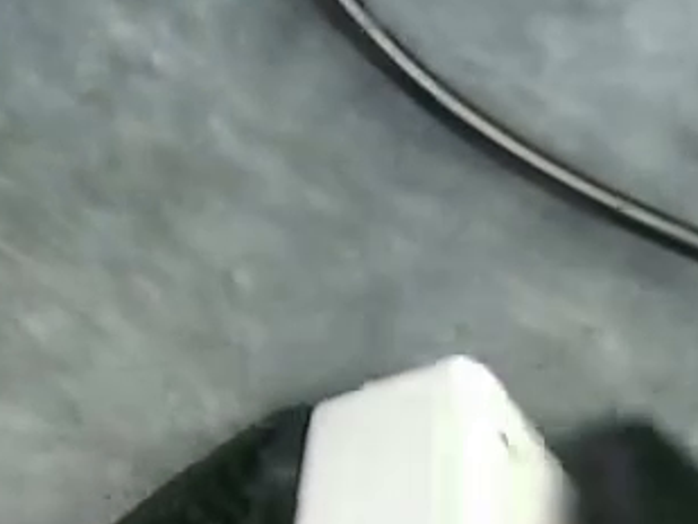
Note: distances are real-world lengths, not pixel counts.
Q: How far is it from the spot at (184, 127) over to the spot at (118, 179)?
A: 0.9 centimetres.
Q: Tell me the distance from the camera to the spot at (184, 127).
A. 9.7 centimetres
B. 4.5 centimetres
A: A
Q: What's the distance to the spot at (647, 430) from the camera position?
A. 10.8 centimetres
B. 5.8 centimetres
A: A
Q: the depth at the spot at (154, 378)?
A. 2.8 centimetres
B. 11.0 centimetres
C. 5.6 centimetres
D. 21.6 centimetres
A: B
Q: Could you estimate how far the spot at (118, 179) is from the camera?
A. 5.3 centimetres
B. 10.0 centimetres
C. 18.9 centimetres
A: B
